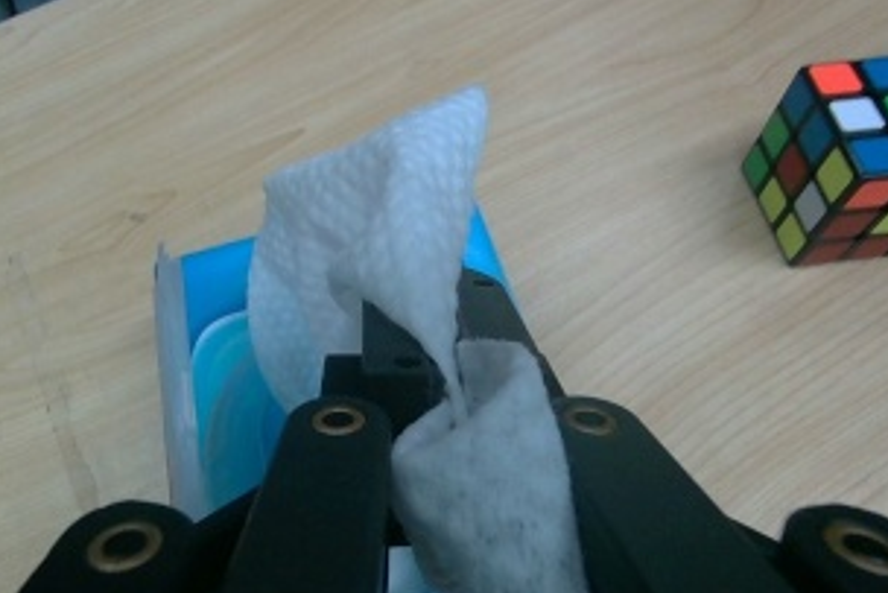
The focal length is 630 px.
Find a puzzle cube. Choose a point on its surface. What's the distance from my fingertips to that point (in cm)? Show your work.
Where the fingertips would meet: at (425, 334), depth: about 11.2 cm
Puzzle cube: at (866, 165), depth: about 21.1 cm
Forward = object depth - fingertip depth = 21.1 - 11.2 = 9.9 cm
Right of the fingertips: about 15.8 cm
Down from the fingertips: about -5.1 cm
Total distance = sqrt(forward^2 + right^2 + down^2) = sqrt(9.9^2 + 15.8^2 + (-5.1)^2) = 19.3 cm
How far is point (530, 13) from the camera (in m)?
0.348
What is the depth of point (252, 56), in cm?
35.7
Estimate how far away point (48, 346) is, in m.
0.279
